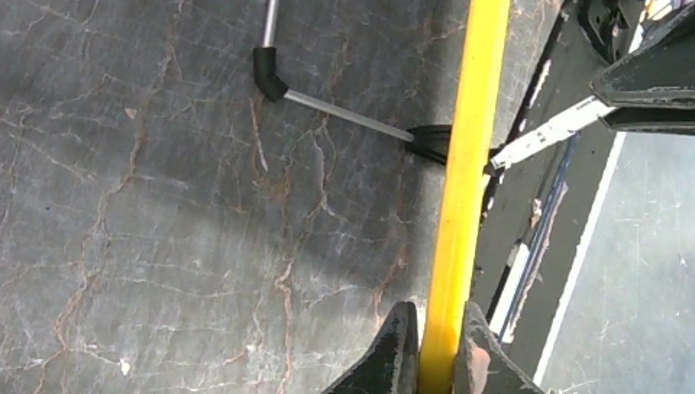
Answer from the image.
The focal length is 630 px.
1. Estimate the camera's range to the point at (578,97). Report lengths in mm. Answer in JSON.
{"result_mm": 487}
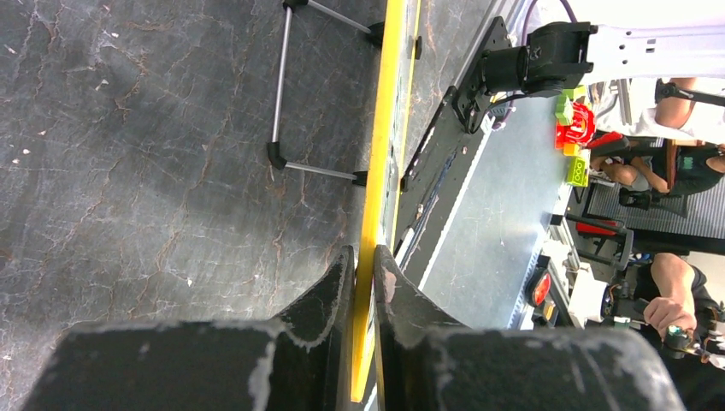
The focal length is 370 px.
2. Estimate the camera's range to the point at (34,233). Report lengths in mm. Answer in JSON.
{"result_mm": 219}
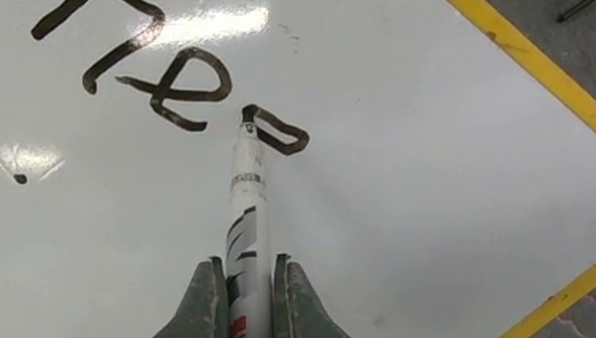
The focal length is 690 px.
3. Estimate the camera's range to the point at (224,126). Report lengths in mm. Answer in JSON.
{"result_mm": 187}
